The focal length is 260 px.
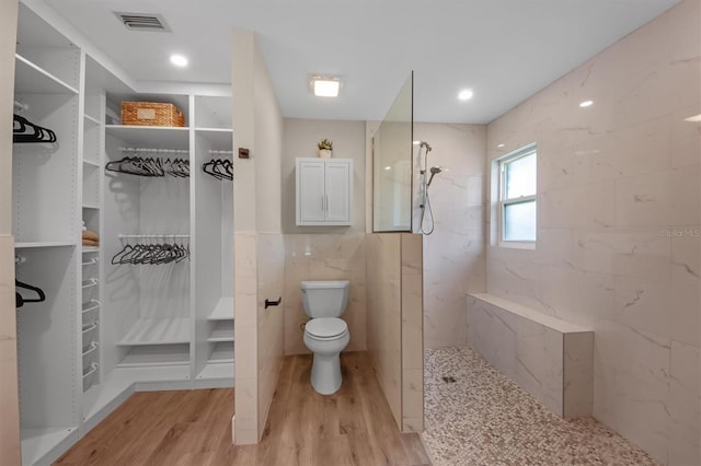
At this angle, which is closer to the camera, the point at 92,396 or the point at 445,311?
the point at 92,396

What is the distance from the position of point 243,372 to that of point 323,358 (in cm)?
72

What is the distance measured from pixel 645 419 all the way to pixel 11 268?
125 inches

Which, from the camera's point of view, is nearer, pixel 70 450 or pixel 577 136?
pixel 70 450

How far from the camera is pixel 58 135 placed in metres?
1.57

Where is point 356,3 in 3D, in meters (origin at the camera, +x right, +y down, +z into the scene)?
(0.03, -1.18, 1.35)

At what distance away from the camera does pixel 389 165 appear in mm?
2164

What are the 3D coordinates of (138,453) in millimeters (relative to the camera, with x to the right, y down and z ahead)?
(-1223, 1274, 1508)

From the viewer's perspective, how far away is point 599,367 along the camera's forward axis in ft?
5.58

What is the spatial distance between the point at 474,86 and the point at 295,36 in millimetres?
1463

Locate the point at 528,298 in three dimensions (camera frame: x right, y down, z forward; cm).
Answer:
(156, 57, 229)

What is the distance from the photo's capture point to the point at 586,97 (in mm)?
1801

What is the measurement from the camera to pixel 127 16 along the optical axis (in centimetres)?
144

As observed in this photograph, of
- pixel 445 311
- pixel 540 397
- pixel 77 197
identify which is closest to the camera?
pixel 77 197

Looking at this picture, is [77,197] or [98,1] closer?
[98,1]

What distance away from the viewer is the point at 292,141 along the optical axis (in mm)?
2766

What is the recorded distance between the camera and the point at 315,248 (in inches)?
110

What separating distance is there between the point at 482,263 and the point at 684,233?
1601 millimetres

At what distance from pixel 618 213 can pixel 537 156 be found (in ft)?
2.71

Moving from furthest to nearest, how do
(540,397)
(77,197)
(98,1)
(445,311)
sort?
(445,311)
(540,397)
(77,197)
(98,1)

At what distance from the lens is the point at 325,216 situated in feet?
8.59

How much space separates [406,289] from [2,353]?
1864mm

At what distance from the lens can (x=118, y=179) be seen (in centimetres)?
218
